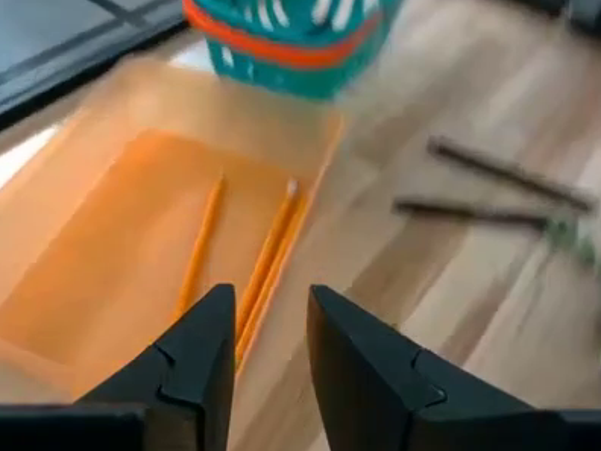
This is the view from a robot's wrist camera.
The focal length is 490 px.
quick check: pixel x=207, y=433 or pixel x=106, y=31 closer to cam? Pixel x=207, y=433, it seems.
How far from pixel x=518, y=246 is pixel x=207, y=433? About 38.3 cm.
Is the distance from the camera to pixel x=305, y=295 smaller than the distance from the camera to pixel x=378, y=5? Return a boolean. True
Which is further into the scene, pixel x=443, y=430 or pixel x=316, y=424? It's pixel x=316, y=424.
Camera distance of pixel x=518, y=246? It's roughly 40.4 cm from the lens.
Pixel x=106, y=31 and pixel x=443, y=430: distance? Straight line: 234.3 cm.
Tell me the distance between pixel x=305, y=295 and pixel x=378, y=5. approx 24.7 cm
